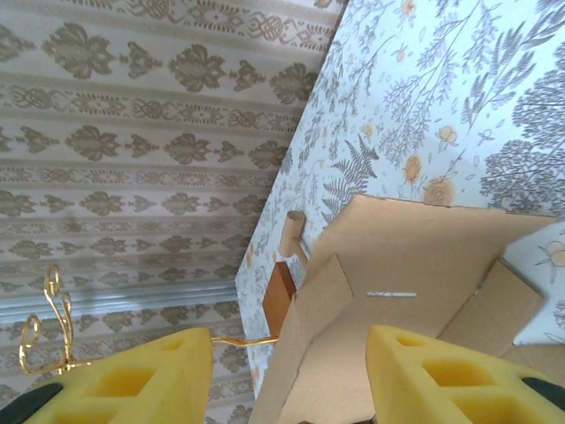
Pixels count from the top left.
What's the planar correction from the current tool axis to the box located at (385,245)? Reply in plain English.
To line the gripper up with the box located at (385,245) in its own frame, it should move 0.054 meters to the right and 0.024 meters down.

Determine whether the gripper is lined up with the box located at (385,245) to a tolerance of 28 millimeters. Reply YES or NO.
NO.

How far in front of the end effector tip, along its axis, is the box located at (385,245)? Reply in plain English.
Only counting the approach direction, the box located at (385,245) is forward of the fingertip plane by 0.093 meters.

